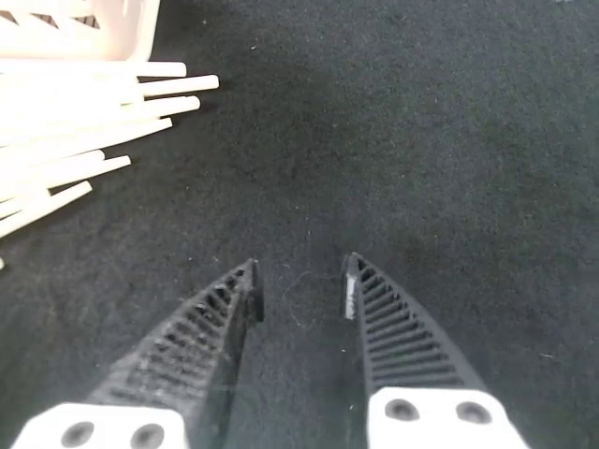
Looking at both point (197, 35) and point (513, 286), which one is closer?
point (513, 286)

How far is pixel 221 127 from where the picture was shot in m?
0.197

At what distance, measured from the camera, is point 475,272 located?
0.183 metres

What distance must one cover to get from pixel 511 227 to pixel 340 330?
0.090 m

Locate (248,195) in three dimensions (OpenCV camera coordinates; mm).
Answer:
(-21, -10, 188)

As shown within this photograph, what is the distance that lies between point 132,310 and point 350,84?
14.2 centimetres

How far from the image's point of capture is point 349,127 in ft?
0.659

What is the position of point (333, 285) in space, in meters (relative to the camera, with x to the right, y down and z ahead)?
(0.016, 0.028, 0.178)

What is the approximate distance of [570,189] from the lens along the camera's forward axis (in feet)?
0.644

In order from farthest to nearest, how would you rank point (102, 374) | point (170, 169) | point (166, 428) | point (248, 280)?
point (170, 169) → point (102, 374) → point (248, 280) → point (166, 428)

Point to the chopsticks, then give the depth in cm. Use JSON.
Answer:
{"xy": [65, 94], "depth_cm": 18.3}

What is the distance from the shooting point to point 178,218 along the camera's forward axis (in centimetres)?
18.3

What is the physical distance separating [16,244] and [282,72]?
0.140 meters

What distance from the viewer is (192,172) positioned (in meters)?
0.190

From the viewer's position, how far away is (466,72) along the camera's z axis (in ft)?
0.699

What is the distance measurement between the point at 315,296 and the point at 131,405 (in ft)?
0.330

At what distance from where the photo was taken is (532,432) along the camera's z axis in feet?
0.540

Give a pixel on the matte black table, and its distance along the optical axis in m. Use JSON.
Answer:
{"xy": [421, 140], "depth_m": 0.201}

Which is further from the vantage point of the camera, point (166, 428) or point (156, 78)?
point (156, 78)
